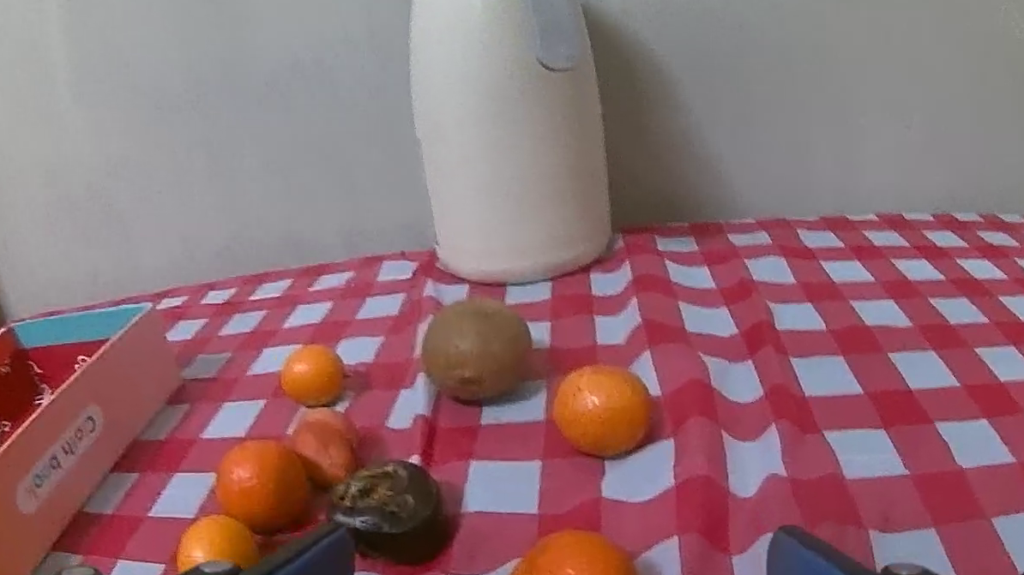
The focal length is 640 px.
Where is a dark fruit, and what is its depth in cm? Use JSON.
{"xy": [391, 510], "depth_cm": 20.7}
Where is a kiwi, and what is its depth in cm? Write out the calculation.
Pixel: (477, 351)
Opposite edges: (421, 350), (533, 350)
Span in pixels = 533 - 421 = 112 px
True span ≈ 5.2 cm
Depth = focal length · true span / span in pixels = 640 · 5.2 / 112 = 29.7 cm
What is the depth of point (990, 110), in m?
0.45
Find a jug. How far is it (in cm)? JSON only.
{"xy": [511, 90], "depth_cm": 34.6}
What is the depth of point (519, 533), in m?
0.22
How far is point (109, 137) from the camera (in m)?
0.47
